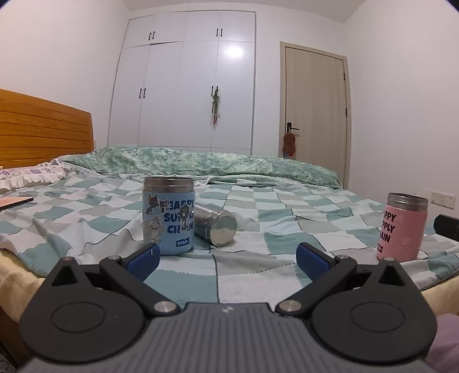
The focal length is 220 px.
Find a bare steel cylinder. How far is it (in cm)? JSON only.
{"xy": [215, 223], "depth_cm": 34.6}
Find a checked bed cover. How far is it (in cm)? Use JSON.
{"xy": [287, 223], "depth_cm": 49.6}
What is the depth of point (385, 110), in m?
1.624
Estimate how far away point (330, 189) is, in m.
1.101
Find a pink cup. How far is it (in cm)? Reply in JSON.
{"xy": [403, 227], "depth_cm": 24.0}
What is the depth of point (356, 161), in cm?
221.0
